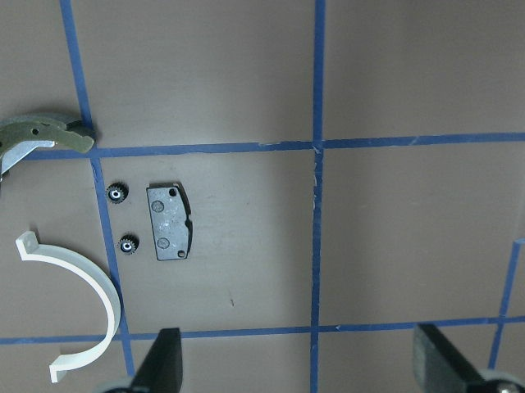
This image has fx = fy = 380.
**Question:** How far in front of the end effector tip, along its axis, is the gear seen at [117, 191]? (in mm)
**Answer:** 256 millimeters more.

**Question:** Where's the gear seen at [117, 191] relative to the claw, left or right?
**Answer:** Looks like left.

